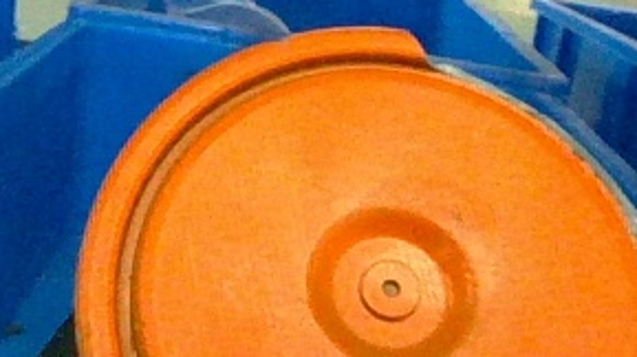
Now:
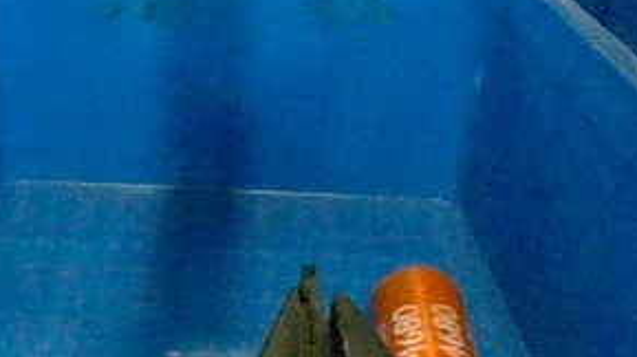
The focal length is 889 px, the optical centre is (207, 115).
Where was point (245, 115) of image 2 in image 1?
hidden
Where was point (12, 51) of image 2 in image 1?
[101, 120]
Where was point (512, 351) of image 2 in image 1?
out of view
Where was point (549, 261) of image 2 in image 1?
hidden
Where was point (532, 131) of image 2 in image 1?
hidden
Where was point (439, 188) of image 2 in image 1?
hidden
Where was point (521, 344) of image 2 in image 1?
out of view
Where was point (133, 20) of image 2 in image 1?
hidden
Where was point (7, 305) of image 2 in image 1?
hidden
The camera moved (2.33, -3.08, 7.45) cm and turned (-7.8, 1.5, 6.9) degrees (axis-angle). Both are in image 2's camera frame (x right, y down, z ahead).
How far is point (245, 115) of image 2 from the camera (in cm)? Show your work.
Match in image 1: hidden, so can't triangulate
Depth by eye: about 53.7 cm
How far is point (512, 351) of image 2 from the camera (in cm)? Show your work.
Match in image 1: out of view, so can't triangulate
Depth by eye: about 42.5 cm
